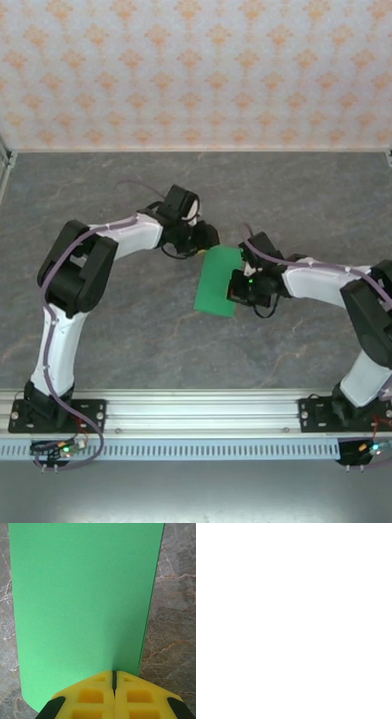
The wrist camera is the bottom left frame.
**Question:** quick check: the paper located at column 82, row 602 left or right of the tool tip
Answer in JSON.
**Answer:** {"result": "left"}

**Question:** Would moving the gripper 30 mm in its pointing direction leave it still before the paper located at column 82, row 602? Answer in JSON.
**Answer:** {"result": false}

